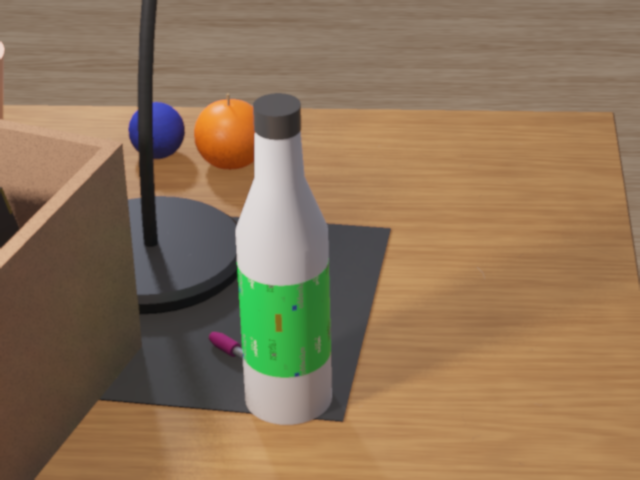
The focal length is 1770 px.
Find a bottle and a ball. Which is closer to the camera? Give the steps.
Bottle: pixel (283, 275), depth ≈ 113.4 cm
Ball: pixel (163, 130), depth ≈ 147.5 cm
Comparison: 113.4 < 147.5
Closer: bottle
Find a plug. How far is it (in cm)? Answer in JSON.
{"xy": [226, 344], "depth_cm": 126.3}
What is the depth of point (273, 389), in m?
1.186
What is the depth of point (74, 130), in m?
1.551
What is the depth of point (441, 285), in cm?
133.9
